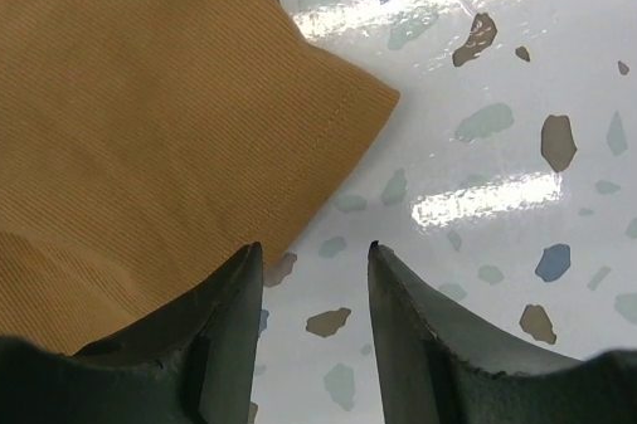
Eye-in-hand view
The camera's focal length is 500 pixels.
The side-to-side move that centers the gripper on the tan cloth at pixel (x=122, y=115) is 7 cm to the left.
The depth at the tan cloth at pixel (x=122, y=115) is 17 cm.
